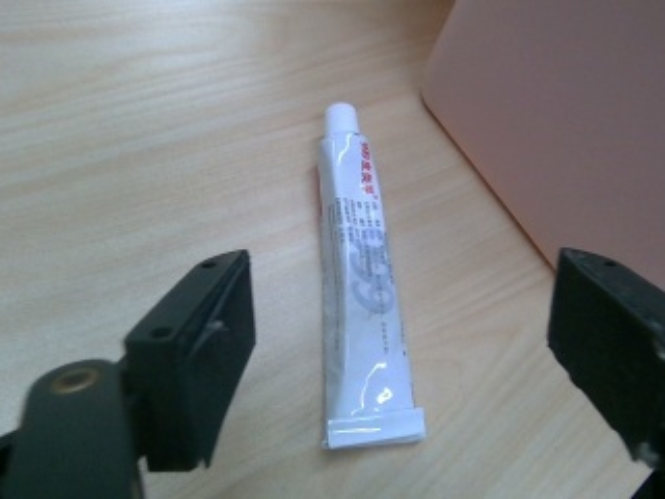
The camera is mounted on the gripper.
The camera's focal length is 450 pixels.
Q1. Find the distance between the spot at <256, 252> and the camera.
A1. I'd say 0.165 meters.

Q2. the depth at the spot at <337, 256>?
A2. About 0.156 meters.

Q3. The spot at <510, 173>: more than 0.08 meters from the lens or not? Return a boolean.
A3. true

Q4. Which is more close to camera, the spot at <493, 470> or the spot at <518, 325>?
A4. the spot at <493, 470>

Q5. Distance from the spot at <518, 325> to the spot at <560, 188>?
A5. They're about 0.057 meters apart.

